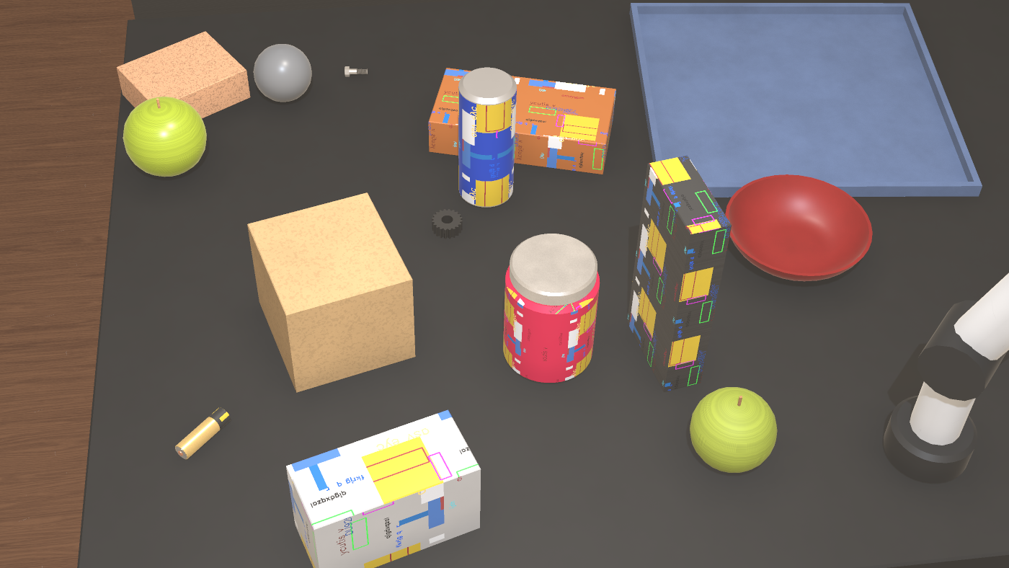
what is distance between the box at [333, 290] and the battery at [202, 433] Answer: 16 cm
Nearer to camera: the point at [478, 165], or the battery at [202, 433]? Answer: the battery at [202, 433]
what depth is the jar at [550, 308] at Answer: 111 cm
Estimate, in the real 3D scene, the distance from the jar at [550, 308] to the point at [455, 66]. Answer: 46 cm
